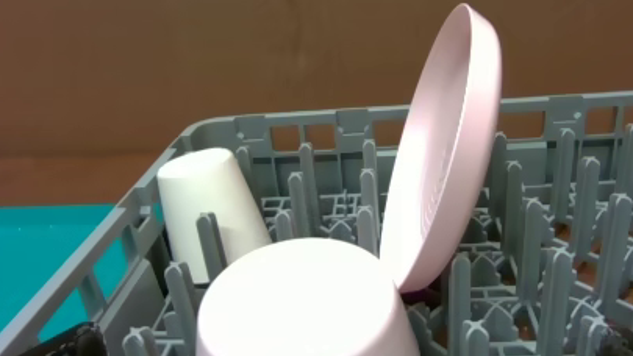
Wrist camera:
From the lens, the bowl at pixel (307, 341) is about 22.0 cm away.
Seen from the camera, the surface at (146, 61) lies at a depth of 63.6 cm.
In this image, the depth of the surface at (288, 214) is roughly 32.3 cm.
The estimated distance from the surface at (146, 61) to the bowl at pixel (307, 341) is 51.0 cm.
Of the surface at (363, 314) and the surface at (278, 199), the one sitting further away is the surface at (278, 199).
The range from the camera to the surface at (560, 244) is 37.9 cm.
